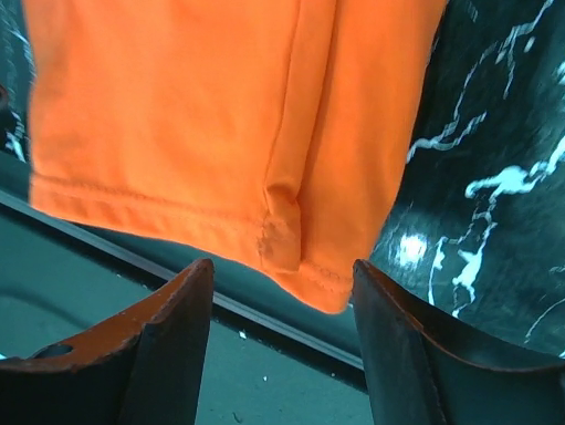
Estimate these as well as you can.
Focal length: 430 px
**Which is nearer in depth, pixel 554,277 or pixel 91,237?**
pixel 554,277

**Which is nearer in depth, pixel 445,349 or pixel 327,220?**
pixel 445,349

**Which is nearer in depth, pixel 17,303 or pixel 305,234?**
pixel 305,234

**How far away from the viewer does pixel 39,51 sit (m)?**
0.204

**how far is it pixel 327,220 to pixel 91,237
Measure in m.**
0.154

